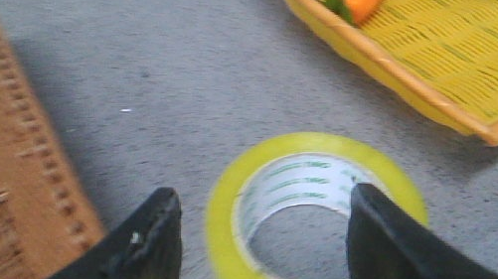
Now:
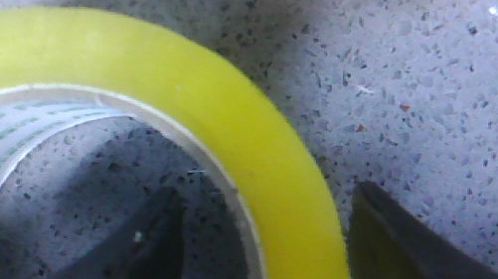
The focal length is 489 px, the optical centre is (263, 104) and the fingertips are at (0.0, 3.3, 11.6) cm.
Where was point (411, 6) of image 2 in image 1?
[454, 186]
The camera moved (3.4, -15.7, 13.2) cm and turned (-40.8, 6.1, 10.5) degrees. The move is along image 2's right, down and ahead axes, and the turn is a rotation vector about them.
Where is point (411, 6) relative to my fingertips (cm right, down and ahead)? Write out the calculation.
Match in image 1: (454, 186)
Lens distortion: small
Without the rotation = (454, 186) rotated by (40.8, -6.1, -10.5) degrees = (400, -227)
Parallax in y = -227 - 6 = -233 px
Pixels from centre = -227 - 104 = -331 px
Depth = (focal length * move down - pixels from centre * move ahead) / parallax = (489 * (-15.7) - (-331) * 13.2) / (-233) = (-7677.3 - (-4369.2)) / (-233) = -3308.1 / (-233) = 14.2 cm
Right of the camera = (x - centre x) * depth / focal length = (411 - 263) * 14.2 / 489 = 4.3 cm
Down from the camera = (y - centre y) * depth / focal length = (6 - 104) * 14.2 / 489 = -2.8 cm
Offset = (right, down, depth) - fingertips = (4.3, -2.8, 14.2) - (0.0, 3.3, 11.6) = (4.3, -6.1, 2.6) cm
Between the fingers? no
